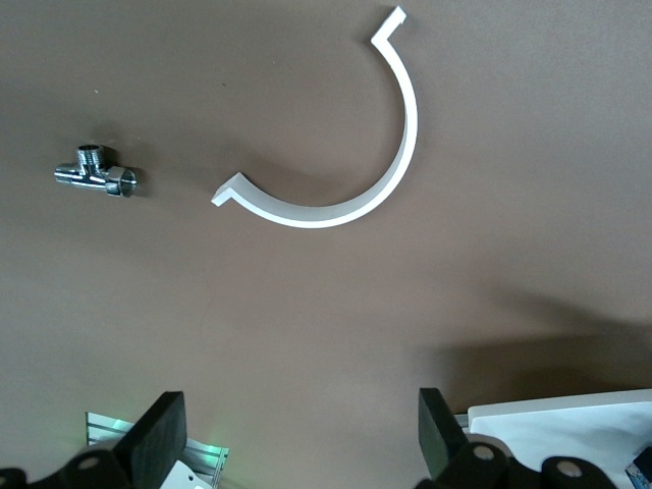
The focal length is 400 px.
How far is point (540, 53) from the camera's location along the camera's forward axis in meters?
0.263

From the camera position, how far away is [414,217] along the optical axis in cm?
33.5

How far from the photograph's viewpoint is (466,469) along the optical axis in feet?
0.321

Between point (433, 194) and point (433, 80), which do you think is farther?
point (433, 194)

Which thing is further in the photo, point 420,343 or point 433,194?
point 420,343

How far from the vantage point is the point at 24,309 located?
16.99 inches

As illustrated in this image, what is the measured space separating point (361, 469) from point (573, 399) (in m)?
0.329

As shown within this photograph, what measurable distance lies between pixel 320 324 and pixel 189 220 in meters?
0.164

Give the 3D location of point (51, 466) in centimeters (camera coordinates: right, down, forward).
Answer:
(-42.9, 33.6, 60.6)

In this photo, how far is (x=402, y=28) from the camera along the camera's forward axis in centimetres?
26.2

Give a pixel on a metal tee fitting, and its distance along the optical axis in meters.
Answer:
(97,174), 0.319 meters

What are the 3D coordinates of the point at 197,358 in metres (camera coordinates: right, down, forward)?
(-0.151, 0.125, 0.451)

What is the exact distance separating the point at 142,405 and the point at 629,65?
602mm

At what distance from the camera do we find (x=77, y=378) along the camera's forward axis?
489 millimetres

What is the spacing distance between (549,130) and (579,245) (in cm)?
10.9

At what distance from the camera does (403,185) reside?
321mm

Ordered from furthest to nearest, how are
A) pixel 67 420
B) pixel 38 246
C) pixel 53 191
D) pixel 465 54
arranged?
pixel 67 420 > pixel 38 246 > pixel 53 191 > pixel 465 54

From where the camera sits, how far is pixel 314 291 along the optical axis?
38.6cm
